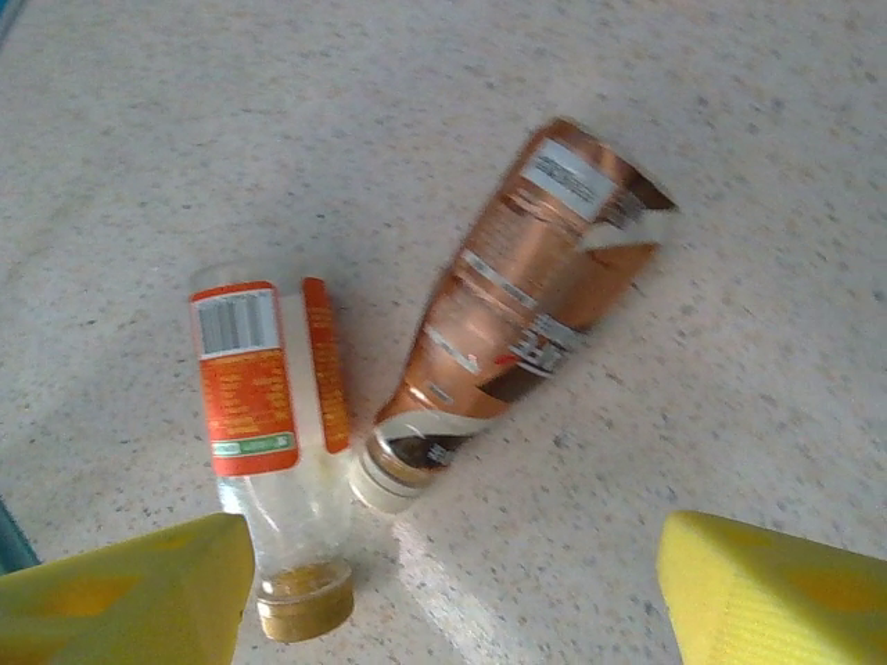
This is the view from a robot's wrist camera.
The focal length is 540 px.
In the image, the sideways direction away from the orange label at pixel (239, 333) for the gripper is right.
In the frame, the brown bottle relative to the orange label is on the right.
